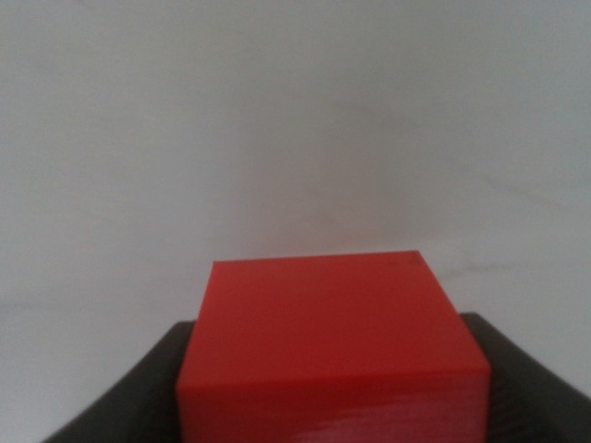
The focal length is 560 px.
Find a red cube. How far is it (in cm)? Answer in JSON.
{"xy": [335, 357], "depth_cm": 9.8}
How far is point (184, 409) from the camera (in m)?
0.092
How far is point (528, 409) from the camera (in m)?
0.080
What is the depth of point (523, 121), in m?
0.167
